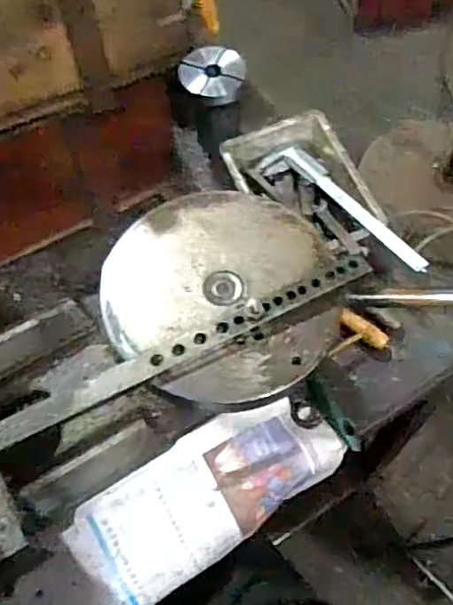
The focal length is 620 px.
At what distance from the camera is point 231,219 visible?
53.2 centimetres

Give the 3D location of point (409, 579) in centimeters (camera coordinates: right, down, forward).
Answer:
(35.0, 52.9, 112.5)

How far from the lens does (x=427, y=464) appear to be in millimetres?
1240

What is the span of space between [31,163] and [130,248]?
0.15 metres

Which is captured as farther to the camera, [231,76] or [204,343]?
[231,76]

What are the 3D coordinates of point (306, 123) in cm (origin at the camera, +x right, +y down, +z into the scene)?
(9.3, -20.2, 71.0)

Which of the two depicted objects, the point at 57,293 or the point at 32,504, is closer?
the point at 32,504

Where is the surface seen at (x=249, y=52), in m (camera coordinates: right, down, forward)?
(0.094, -0.947, 2.426)

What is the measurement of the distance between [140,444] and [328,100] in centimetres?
184.7

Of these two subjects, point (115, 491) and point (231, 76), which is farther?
point (231, 76)

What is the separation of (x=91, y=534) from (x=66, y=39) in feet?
1.30

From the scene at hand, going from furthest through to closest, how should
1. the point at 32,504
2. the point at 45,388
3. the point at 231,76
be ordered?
the point at 231,76
the point at 45,388
the point at 32,504

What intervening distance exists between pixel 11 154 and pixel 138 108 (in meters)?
0.12

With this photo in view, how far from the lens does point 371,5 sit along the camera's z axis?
6.389 ft

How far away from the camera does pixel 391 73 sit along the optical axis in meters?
1.99

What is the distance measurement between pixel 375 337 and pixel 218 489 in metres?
0.22

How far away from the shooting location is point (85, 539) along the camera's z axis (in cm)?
52.0

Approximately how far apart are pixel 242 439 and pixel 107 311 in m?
0.17

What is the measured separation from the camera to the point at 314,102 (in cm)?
212.3

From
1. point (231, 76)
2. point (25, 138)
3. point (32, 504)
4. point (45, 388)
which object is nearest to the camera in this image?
point (32, 504)

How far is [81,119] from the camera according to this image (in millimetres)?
577

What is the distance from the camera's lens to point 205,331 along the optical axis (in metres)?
0.47

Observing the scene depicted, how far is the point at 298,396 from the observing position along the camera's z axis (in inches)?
23.22
